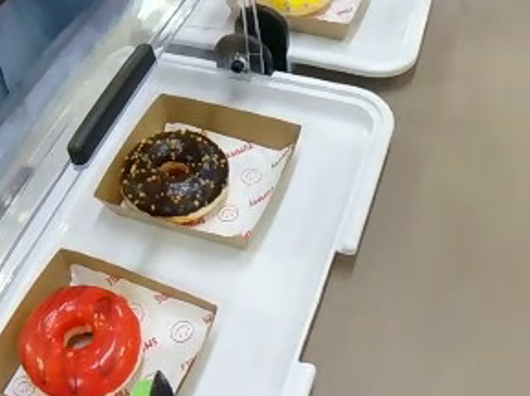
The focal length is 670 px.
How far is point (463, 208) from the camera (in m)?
0.564
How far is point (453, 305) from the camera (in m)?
0.505
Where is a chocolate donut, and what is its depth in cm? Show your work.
Pixel: (175, 180)
Endpoints: (121, 176), (228, 176)
Size in the image = 228 - 121 = 107 px
Physical size ≈ 9.0 cm
Distance from the camera = focal length · physical size / size in the image = 670 · 9.0 / 107 = 56.4 cm
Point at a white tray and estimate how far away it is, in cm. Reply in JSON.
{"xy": [248, 387], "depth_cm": 45.4}
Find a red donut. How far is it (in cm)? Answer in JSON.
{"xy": [81, 336], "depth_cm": 45.5}
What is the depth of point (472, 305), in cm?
50.5
